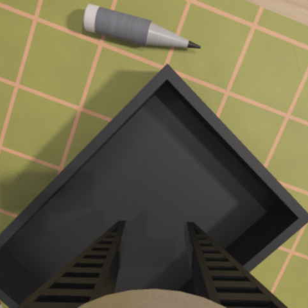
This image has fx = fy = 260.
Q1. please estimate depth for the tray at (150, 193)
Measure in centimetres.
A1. 22.8cm, roughly.

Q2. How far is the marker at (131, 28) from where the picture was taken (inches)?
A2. The camera is 7.6in from the marker at (131, 28).

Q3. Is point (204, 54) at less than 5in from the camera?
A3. No.

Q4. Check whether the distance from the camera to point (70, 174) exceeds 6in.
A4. Yes.

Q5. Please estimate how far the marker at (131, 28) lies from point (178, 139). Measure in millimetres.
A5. 94mm

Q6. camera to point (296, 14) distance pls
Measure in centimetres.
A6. Around 20.9cm.

